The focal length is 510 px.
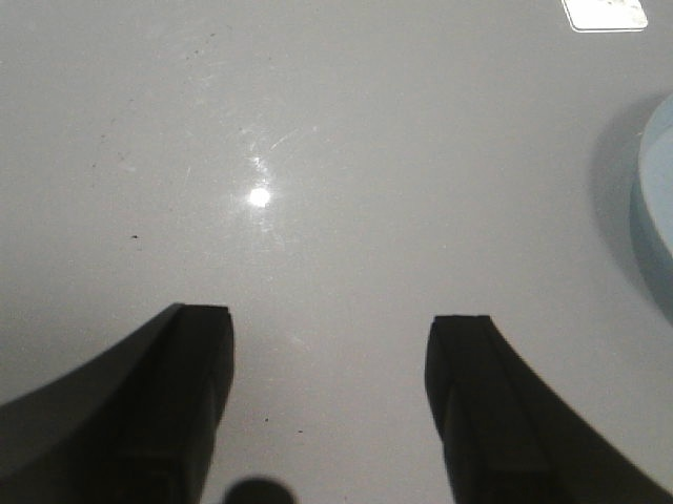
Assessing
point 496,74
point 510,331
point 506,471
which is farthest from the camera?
point 496,74

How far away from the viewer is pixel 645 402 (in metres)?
0.245

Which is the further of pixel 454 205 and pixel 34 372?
pixel 454 205

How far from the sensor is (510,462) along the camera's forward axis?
0.072 m

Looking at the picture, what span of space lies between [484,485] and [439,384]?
0.027 m

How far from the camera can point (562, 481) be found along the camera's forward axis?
0.225 feet

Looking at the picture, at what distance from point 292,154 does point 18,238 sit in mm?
153

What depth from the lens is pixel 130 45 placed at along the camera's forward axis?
13.44 inches

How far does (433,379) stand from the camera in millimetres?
103

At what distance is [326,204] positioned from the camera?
0.289 m

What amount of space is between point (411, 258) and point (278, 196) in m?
0.082

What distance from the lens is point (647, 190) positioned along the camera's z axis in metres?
0.295

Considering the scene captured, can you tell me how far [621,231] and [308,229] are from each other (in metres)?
0.172

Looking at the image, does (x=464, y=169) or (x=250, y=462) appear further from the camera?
(x=464, y=169)

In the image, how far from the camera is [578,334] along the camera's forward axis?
25.9 centimetres

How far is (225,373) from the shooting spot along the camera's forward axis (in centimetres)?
10.4

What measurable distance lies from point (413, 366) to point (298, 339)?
57 millimetres

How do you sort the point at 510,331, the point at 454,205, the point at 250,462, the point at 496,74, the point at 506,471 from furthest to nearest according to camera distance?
the point at 496,74 → the point at 454,205 → the point at 510,331 → the point at 250,462 → the point at 506,471

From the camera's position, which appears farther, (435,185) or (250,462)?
(435,185)

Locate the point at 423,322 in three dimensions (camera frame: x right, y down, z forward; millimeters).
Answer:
(43, 47, 259)

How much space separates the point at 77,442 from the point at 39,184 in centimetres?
26.4

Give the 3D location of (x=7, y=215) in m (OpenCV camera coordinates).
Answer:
(-0.178, -0.007, 0.281)

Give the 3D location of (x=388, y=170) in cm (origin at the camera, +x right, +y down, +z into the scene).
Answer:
(3.0, -3.4, 30.0)
